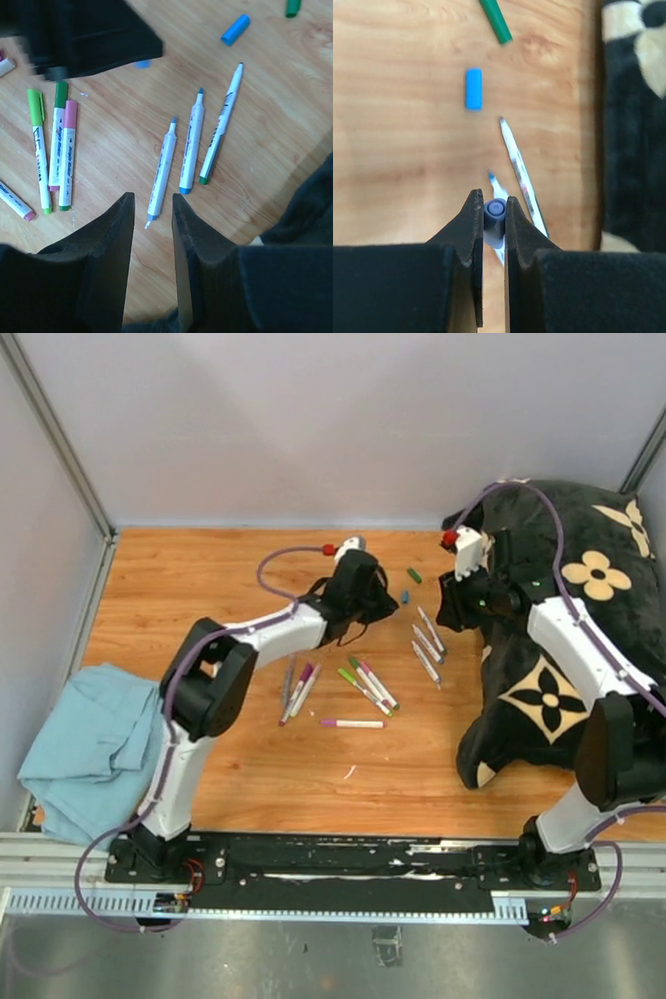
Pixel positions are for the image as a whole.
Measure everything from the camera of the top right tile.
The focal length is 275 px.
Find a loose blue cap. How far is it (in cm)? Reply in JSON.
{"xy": [473, 88], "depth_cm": 21.1}
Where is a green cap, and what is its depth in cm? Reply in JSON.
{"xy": [496, 20], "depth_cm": 22.2}
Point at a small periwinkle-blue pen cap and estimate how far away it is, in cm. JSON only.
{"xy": [496, 210], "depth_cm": 11.8}
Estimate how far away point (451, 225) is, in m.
0.098
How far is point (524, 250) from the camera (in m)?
0.077
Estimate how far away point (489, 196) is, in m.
0.233
